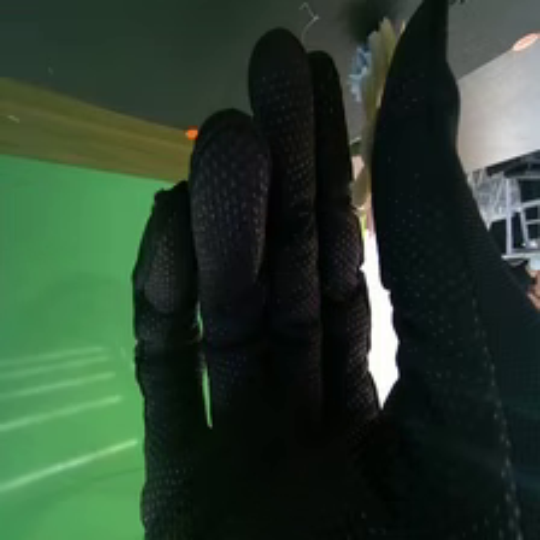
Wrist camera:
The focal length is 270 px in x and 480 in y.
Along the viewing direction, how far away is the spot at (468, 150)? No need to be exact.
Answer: About 33 cm
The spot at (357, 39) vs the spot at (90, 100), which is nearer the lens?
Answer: The spot at (357, 39)
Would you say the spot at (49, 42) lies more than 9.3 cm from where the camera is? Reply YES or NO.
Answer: YES
